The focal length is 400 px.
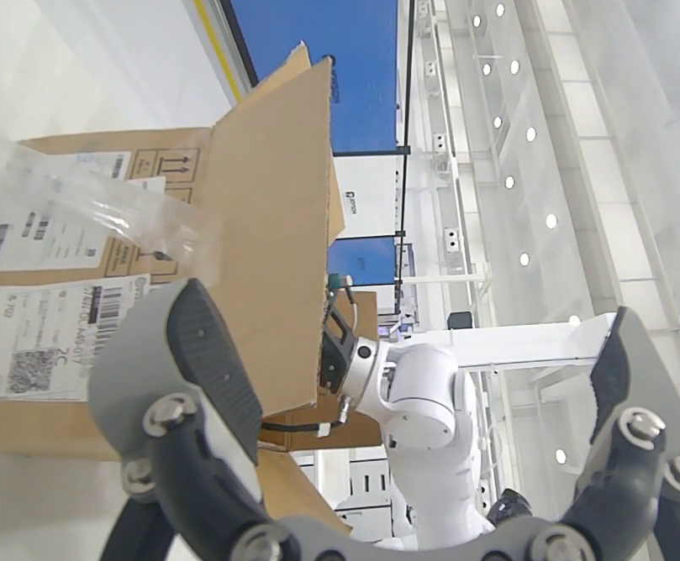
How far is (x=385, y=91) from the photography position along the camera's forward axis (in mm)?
2783

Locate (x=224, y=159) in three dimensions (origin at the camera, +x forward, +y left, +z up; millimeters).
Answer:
(304, 82, 87)

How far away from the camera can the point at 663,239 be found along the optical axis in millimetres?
4138

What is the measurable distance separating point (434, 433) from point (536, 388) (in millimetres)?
6568

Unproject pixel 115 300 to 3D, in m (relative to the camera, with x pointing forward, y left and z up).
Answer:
(0.283, 0.144, -0.013)

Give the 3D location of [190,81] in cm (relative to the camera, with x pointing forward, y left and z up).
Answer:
(211.0, 73.2, 98.2)

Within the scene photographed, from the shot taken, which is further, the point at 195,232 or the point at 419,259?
the point at 419,259

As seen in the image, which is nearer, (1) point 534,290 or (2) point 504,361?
(2) point 504,361

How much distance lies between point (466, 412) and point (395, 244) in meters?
4.066

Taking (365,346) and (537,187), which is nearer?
(365,346)

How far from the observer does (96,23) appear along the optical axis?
1.434 m

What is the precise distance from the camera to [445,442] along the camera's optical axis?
403 mm

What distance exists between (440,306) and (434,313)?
0.555 feet

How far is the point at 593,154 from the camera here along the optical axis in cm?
471.0

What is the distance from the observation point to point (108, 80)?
1505 mm

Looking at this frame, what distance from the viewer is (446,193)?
22.885 feet

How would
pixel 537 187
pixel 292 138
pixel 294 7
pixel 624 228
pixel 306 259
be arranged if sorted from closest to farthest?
pixel 306 259 → pixel 292 138 → pixel 294 7 → pixel 624 228 → pixel 537 187

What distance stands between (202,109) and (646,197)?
4.915m

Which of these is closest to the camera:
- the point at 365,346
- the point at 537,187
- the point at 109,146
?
the point at 109,146

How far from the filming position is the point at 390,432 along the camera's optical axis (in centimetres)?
42.1

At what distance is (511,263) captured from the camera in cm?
650.0

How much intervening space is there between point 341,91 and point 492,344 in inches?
141.56

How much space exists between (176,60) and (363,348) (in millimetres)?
2051
